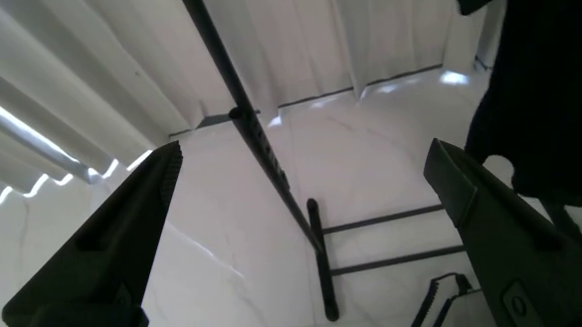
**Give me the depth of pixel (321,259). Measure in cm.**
Roughly 104.0 centimetres.

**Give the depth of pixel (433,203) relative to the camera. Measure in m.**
Roughly 1.088 metres.

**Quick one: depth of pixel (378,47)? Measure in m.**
Roughly 1.274 metres.

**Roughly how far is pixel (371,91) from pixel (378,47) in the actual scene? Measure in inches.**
Roughly 7.7 inches.

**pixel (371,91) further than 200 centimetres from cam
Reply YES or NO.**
NO.

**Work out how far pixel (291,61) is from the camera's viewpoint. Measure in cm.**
Roughly 127.3 centimetres.

